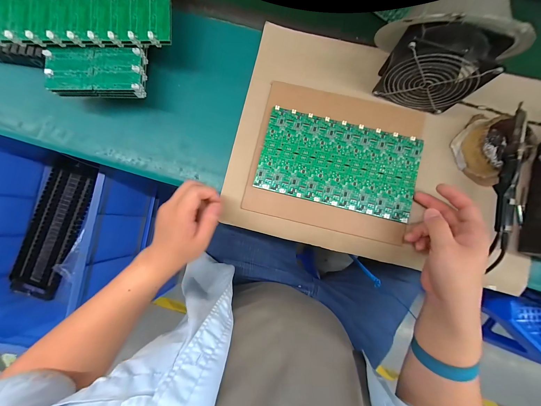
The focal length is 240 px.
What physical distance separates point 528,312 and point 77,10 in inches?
46.99

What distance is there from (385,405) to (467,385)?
129 mm

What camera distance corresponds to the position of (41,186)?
2.562ft

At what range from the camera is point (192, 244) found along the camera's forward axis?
0.340 meters

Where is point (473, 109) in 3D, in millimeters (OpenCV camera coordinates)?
(345, -159, 400)

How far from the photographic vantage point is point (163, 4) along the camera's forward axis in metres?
0.344

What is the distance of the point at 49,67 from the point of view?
34.7 cm

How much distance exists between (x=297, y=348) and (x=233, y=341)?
0.085m

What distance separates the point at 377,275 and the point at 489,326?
0.637 metres

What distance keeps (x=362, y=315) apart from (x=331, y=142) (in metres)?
0.418

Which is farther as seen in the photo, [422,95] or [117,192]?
[117,192]

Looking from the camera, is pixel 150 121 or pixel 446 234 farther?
pixel 150 121

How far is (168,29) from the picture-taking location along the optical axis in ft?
1.136

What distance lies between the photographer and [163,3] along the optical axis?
1.129 feet

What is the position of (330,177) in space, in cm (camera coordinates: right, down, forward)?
(9.6, -4.2, 37.8)

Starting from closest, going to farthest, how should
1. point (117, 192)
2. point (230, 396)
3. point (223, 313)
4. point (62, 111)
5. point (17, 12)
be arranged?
point (230, 396), point (223, 313), point (17, 12), point (62, 111), point (117, 192)

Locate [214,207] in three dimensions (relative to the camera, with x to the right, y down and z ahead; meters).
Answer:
(-0.082, 0.007, 0.347)

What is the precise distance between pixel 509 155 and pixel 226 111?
1.415 feet

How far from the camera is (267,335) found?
29.3cm

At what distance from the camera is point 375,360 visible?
1.711 feet

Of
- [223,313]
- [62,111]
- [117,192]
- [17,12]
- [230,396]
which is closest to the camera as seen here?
[230,396]

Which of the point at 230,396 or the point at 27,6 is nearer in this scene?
the point at 230,396

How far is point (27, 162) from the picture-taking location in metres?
0.737
